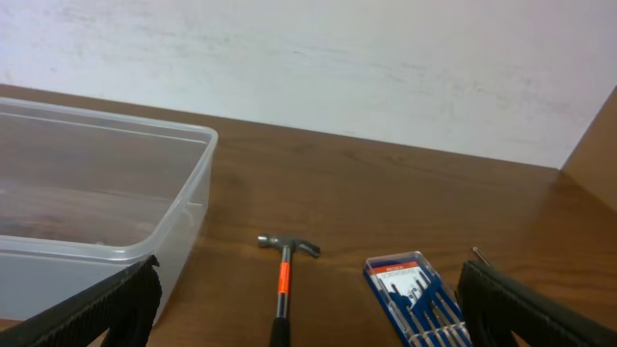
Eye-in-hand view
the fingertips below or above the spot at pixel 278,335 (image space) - Above.
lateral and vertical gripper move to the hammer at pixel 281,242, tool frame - 3 centimetres left, 14 centimetres down.
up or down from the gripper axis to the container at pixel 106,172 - Down.
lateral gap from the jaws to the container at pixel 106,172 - 23 centimetres left.
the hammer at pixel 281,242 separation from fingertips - 25 centimetres.
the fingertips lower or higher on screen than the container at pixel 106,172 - Lower.
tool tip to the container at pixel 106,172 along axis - 25 centimetres.
